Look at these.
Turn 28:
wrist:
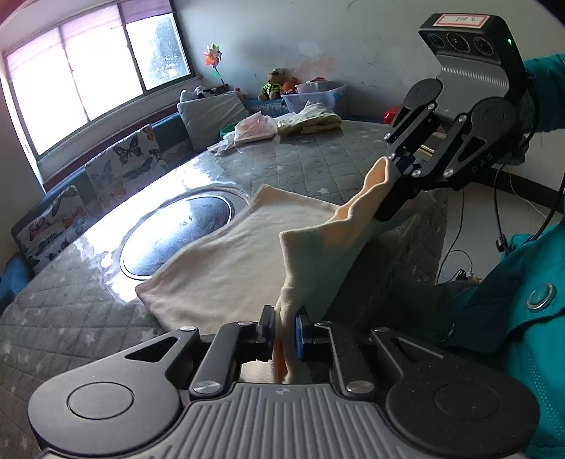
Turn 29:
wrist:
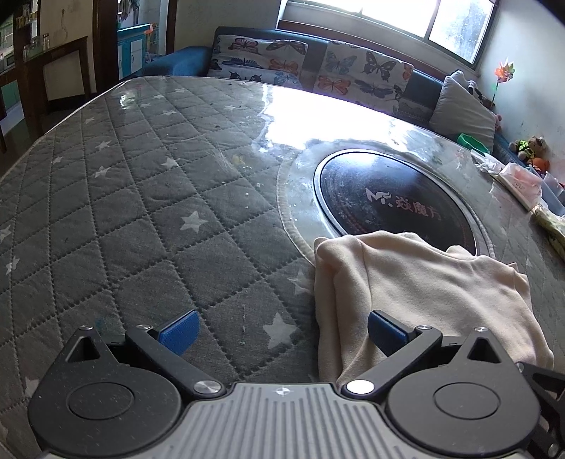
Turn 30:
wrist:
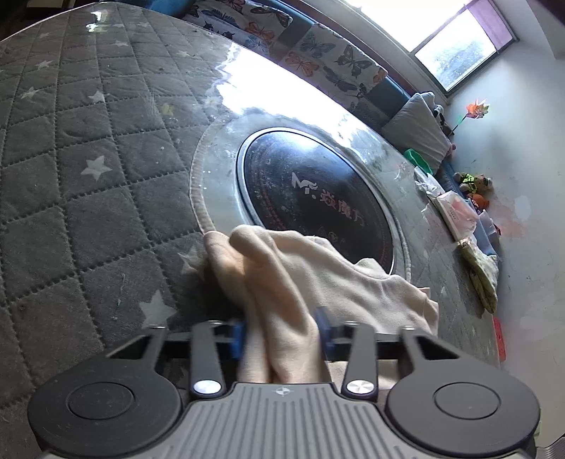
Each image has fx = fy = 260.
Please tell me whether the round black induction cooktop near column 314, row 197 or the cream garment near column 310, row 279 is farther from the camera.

The round black induction cooktop.

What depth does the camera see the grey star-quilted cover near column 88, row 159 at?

15.3 centimetres.

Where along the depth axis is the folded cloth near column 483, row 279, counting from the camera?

49.4 centimetres.

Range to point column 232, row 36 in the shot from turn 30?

112.0 centimetres.

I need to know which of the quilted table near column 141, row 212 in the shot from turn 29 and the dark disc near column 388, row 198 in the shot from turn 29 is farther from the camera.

The dark disc.

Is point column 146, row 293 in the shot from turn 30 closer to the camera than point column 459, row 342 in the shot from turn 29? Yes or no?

No.

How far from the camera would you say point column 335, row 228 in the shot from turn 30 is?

28.5 centimetres.

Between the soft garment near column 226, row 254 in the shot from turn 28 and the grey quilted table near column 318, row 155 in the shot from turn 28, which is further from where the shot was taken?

The grey quilted table.

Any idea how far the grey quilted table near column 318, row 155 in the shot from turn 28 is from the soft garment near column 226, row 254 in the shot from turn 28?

33.9 centimetres.

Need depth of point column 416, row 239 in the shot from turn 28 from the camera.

33.6 centimetres.

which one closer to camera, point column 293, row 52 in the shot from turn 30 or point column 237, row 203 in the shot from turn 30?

Point column 237, row 203 in the shot from turn 30.

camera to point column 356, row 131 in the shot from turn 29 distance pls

40.8 centimetres.

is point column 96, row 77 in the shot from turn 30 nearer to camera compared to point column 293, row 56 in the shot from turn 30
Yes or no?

Yes.

